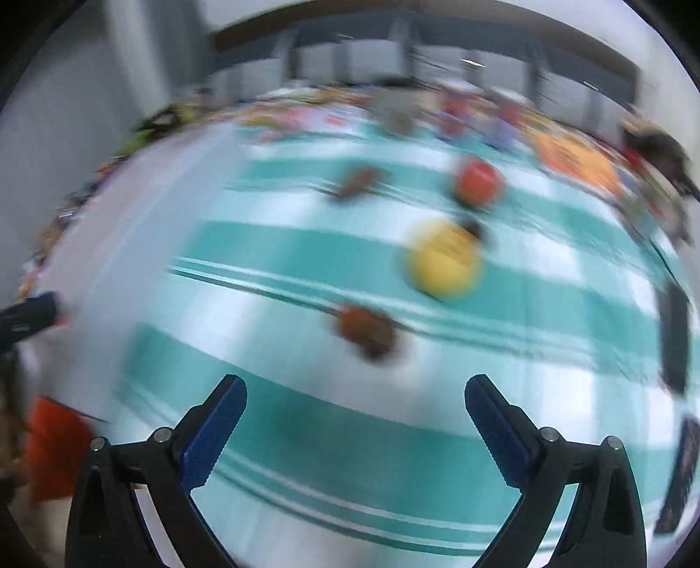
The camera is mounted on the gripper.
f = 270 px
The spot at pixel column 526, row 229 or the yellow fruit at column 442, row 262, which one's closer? the yellow fruit at column 442, row 262
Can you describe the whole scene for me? An open gripper with two dark jaws is above a table covered with a green and white striped cloth. A round yellow item, a red one and a few small brown ones are spread over the cloth. Assorted clutter lines the far edge of the table, with a row of grey and dark chairs or seats behind it.
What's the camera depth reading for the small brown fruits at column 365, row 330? 19.2 centimetres
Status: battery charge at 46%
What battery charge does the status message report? 46%
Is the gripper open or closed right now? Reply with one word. Open
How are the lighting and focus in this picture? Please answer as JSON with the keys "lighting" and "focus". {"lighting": "bright", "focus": "scene blurry, gripper jaws sharp"}
